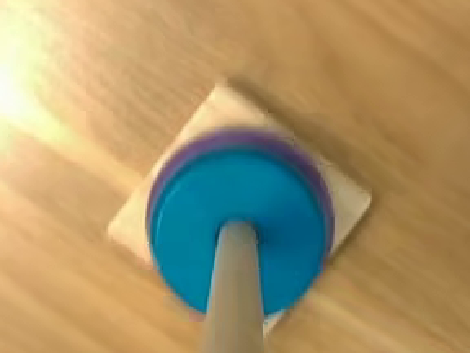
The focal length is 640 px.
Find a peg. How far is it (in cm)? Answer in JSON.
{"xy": [230, 347], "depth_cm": 13.2}
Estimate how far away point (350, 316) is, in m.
0.295
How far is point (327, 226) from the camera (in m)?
0.239
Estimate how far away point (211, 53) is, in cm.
29.2
